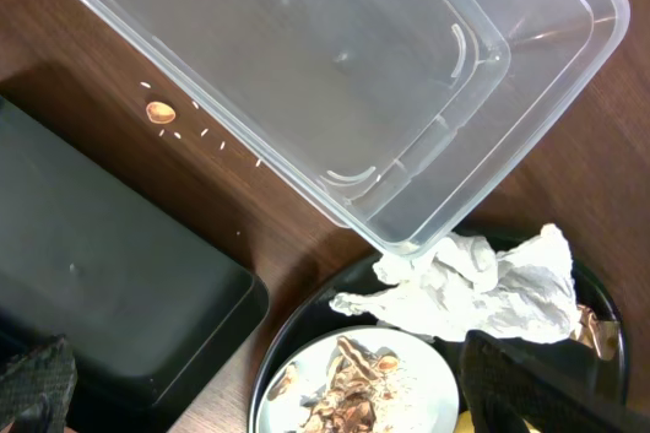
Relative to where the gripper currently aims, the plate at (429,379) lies 5.7 in right and 8.8 in down.
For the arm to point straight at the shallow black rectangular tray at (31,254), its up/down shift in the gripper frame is 3.7 in down.
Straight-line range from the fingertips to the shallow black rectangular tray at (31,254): 11.3 in.
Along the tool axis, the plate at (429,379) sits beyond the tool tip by 7.4 in.
